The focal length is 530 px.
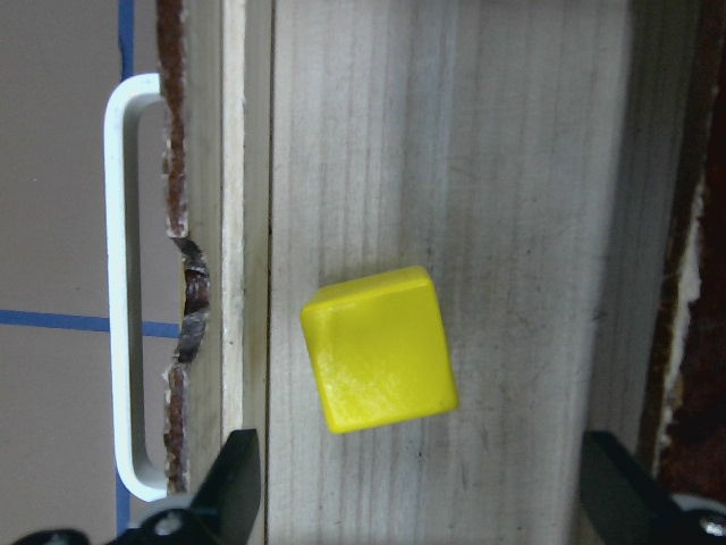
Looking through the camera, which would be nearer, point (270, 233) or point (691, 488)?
point (691, 488)

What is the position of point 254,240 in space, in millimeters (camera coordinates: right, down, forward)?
(-47, -13, 211)

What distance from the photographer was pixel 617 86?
218mm

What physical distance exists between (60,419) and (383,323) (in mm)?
306

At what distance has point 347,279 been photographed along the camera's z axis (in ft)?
0.771

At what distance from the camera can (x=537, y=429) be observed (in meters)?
0.239

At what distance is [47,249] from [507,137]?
0.311 metres

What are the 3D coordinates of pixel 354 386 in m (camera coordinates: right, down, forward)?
(-0.006, 0.041, 0.190)

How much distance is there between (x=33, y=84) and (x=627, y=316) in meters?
0.377

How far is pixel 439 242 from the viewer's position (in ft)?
0.757

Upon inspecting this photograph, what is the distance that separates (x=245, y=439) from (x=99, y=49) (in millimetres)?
312

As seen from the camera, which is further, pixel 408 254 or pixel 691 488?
pixel 408 254

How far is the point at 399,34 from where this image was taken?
22.0 centimetres

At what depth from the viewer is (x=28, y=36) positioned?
0.338 m

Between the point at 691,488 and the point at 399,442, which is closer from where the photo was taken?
the point at 691,488

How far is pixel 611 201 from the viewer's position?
0.224 m

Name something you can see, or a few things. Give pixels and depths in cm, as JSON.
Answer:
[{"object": "white handle", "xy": [126, 296], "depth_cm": 20.5}, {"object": "block", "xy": [380, 350], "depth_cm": 18.8}]

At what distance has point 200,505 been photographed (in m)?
0.106
